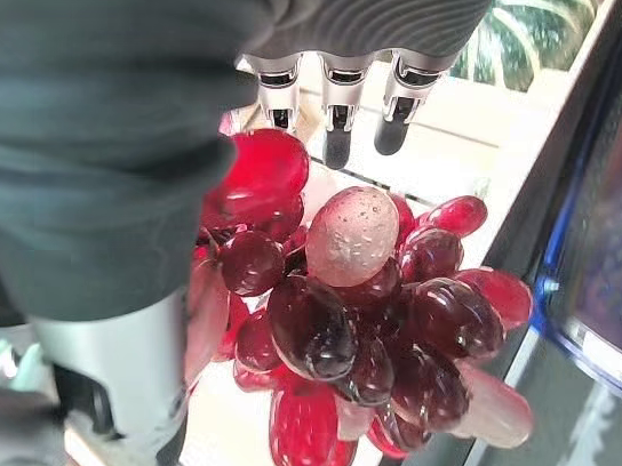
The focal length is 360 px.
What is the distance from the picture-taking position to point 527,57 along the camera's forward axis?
38.5 centimetres

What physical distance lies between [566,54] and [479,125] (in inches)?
3.84

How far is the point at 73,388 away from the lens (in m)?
0.069

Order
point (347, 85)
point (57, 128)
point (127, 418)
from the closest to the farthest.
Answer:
point (57, 128)
point (127, 418)
point (347, 85)

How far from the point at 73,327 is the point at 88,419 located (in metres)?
0.022

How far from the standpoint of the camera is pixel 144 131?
0.052 m

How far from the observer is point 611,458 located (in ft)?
1.668

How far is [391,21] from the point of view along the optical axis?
8.3 cm

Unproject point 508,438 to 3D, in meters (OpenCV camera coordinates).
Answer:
(0.062, 0.065, 0.113)

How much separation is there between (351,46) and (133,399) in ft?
0.310

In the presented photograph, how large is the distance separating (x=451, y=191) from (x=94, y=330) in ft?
1.579

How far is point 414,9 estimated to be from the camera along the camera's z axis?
80mm

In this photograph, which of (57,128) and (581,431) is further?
(581,431)

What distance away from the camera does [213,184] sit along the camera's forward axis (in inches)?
2.48

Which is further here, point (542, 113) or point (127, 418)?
point (542, 113)

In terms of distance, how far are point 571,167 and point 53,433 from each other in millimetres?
440

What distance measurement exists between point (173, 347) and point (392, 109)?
11.9 cm

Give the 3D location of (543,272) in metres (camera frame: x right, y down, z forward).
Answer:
(0.222, 0.038, 0.349)

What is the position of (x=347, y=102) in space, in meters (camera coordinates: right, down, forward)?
(0.014, -0.050, 0.143)

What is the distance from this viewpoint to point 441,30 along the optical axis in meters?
0.088

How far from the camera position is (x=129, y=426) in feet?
0.251

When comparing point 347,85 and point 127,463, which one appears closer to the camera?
point 127,463

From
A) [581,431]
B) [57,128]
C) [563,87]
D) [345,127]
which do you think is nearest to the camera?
[57,128]
